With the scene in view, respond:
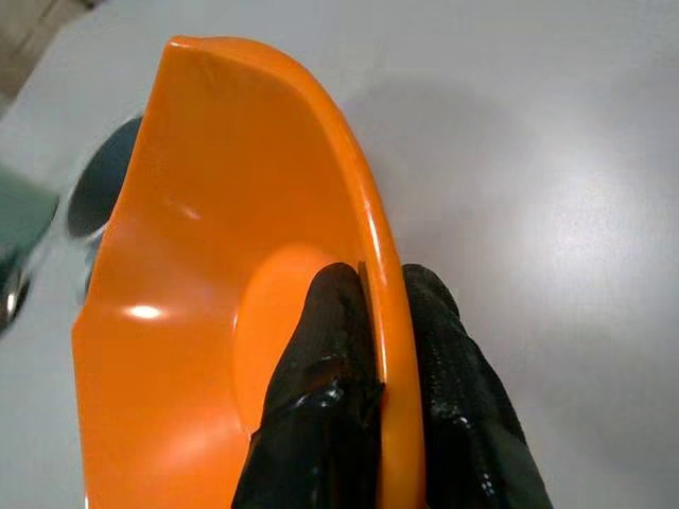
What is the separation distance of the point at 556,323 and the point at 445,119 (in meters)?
0.123

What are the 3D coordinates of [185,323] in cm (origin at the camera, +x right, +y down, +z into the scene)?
(-6.9, 3.3, 19.4)

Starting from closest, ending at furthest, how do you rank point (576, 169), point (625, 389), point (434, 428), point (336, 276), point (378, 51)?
point (434, 428) < point (336, 276) < point (625, 389) < point (576, 169) < point (378, 51)

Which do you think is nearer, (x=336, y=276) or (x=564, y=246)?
(x=336, y=276)

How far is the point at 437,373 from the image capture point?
0.062 meters

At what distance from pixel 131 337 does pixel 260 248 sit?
0.260 feet

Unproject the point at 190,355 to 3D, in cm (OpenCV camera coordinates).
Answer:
(-6.6, 4.7, 19.1)

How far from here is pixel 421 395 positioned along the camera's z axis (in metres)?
0.061

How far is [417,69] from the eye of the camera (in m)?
0.256

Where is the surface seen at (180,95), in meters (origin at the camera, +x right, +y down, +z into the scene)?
(-0.051, -0.050, 0.139)

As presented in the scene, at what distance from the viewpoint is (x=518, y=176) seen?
19.1cm

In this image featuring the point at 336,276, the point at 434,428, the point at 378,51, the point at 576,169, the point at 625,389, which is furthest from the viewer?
the point at 378,51

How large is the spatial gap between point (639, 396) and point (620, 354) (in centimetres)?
1.4

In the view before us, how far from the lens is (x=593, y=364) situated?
145 mm

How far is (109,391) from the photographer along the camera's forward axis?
0.627 ft

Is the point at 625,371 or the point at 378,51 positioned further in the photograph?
the point at 378,51

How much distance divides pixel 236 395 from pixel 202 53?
0.135 meters

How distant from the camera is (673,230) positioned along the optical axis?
0.149m

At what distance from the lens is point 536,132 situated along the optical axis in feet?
0.642

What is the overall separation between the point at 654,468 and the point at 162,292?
191 millimetres

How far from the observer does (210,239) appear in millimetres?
180

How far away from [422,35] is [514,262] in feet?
0.548

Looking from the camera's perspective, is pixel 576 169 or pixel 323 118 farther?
pixel 576 169
